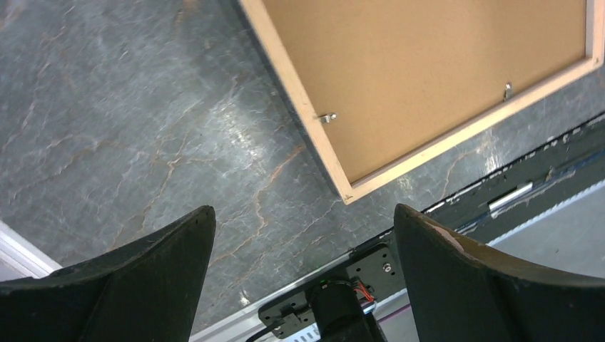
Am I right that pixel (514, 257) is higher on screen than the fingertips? No.
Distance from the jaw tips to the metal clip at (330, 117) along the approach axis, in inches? Roughly 6.4in.
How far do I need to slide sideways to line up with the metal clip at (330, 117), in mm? Right 27mm.
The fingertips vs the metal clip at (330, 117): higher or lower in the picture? Lower.
